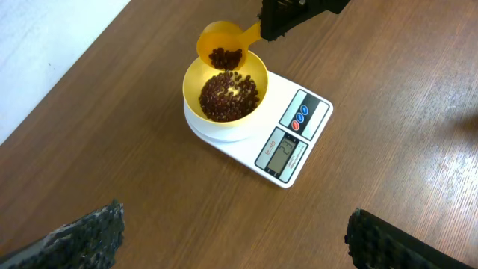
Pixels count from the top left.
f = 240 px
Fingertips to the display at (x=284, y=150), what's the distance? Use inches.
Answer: 10.8 inches away.
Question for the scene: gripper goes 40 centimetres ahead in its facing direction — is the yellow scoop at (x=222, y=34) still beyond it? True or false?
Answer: false
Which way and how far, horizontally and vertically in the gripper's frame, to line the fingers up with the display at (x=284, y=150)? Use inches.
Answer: The alignment correction needed for the display at (x=284, y=150) in the gripper's frame is 2.6 inches to the right and 4.2 inches down.
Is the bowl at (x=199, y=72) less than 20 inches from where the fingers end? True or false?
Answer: true
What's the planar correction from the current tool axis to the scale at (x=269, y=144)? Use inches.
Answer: The in-plane displacement from the gripper axis to the scale at (x=269, y=144) amounts to 1.8 inches to the right and 3.9 inches down.
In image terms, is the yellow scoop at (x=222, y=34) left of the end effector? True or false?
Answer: true
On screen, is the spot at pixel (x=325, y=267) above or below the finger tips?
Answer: In the shot, the spot at pixel (x=325, y=267) is below the finger tips.
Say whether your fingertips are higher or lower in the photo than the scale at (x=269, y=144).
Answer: The fingertips are lower in the photo.
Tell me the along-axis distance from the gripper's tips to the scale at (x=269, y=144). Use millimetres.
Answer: Looks like 247 millimetres.
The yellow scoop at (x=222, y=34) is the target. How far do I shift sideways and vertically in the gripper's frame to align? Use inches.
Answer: Move the gripper 0.8 inches to the left and 2.1 inches up.
